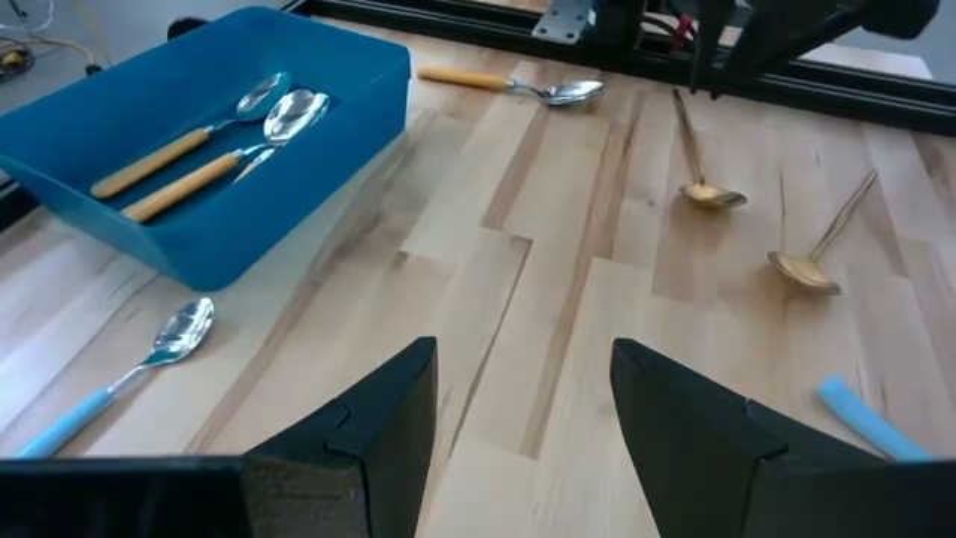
Starting at the thin gold spoon handle at pixel (855, 201) in the picture, which horizontal direction leads away from the blue-handled spoon at pixel (181, 335), right or left?
1. right
2. left
-> 1
To crop away whatever lies beyond the thin gold spoon handle at pixel (855, 201), on the side opposite the blue-handled spoon at pixel (181, 335), which edge of the image would you trim, right or left?
1. right
2. left
-> 1
In a y-up frame laid over the photo, is the y component of the offset vector from the blue-handled spoon at pixel (181, 335) toward the thin gold spoon handle at pixel (855, 201) positive or negative?
1. positive
2. negative
-> 1
Want the blue tray at pixel (91, 127) farther from the image centre? Push it from which side, right or left?
1. right
2. left
-> 1
